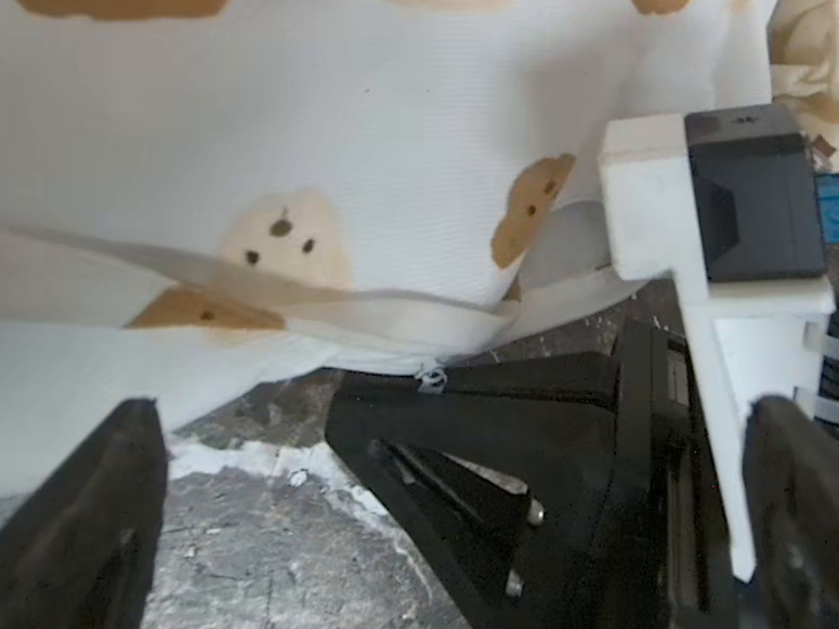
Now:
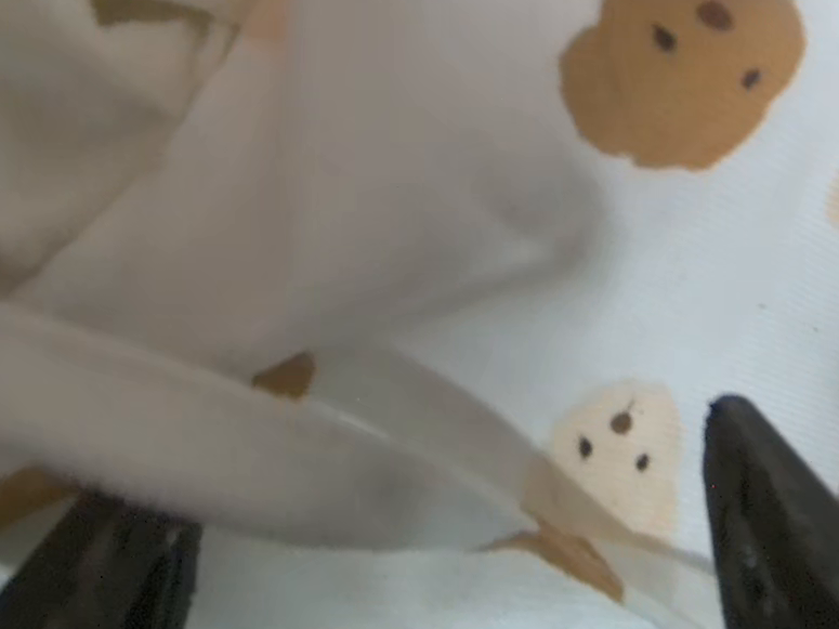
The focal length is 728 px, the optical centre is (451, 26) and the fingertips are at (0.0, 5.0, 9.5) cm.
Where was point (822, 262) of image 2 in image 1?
[403, 36]
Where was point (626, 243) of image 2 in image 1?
[192, 93]
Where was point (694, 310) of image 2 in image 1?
[304, 117]
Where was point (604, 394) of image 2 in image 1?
[253, 213]
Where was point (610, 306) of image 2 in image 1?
[220, 149]
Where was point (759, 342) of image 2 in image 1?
[380, 119]
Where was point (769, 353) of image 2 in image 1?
[394, 124]
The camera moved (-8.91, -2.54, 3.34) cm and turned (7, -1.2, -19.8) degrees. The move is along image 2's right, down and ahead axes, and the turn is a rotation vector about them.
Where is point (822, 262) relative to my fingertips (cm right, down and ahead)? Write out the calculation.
Match in image 1: (403, 36)
Lens distortion: small
Without the rotation = (403, 36) rotated by (-7, 1.2, 19.8) degrees = (402, 109)
Disparity in x = 402 - 822 = -420 px
Pixels from centre = 402 - 451 = -49 px
Depth = (focal length * move right - pixels from centre * move ahead) / disparity = (728 * (-8.91) - (-49) * 3.34) / (-420) = (-6486.48 - (-163.66)) / (-420) = -6322.82 / (-420) = 15.1 cm
Right of the camera: about 7.7 cm
Down from the camera: about 4.6 cm
From the fingertips = (right, down, depth) - fingertips = (7.7, 4.6, 15.1) - (0.0, 5.0, 9.5) = (7.7, -0.4, 5.6) cm
Between the fingers? no
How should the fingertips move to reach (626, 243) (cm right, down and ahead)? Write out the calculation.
Match in image 1: (192, 93)
Lens distortion: small
Without the rotation = (192, 93) rotated by (-7, 1.2, 19.8) degrees = (183, 91)
Disparity in x = 183 - 626 = -443 px
Pixels from centre = 183 - 451 = -268 px
Depth = (focal length * move right - pixels from centre * move ahead) / disparity = (728 * (-8.91) - (-268) * 3.34) / (-443) = (-6486.48 - (-895.12)) / (-443) = -5591.36 / (-443) = 12.6 cm
Right of the camera: about 3.0 cm
Down from the camera: about 3.5 cm
From the fingertips = (right, down, depth) - fingertips = (3.0, 3.5, 12.6) - (0.0, 5.0, 9.5) = (3.0, -1.5, 3.1) cm
Between the fingers? no
